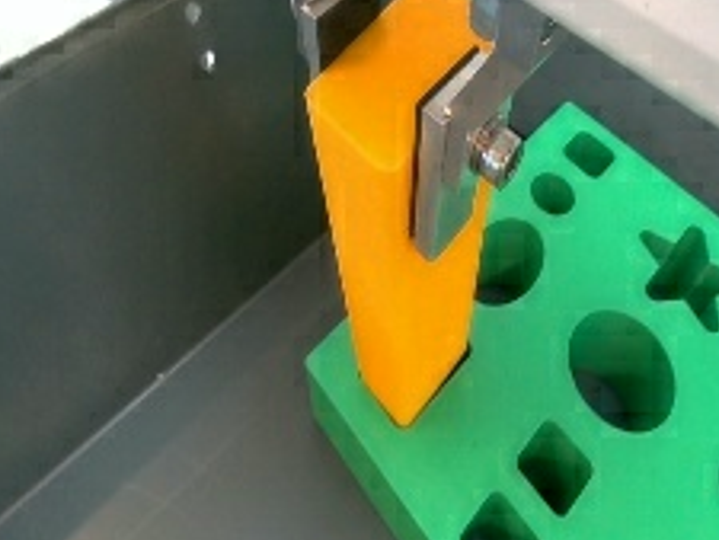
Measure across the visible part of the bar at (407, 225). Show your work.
Actual span ≈ 14.3 cm
Opposite edges: (384, 12), (427, 403)
Span in the image = √((427 − 384)² + (403 − 12)²) = 393 px
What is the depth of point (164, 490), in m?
0.276
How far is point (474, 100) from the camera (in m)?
0.115
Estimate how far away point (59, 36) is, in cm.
21.6
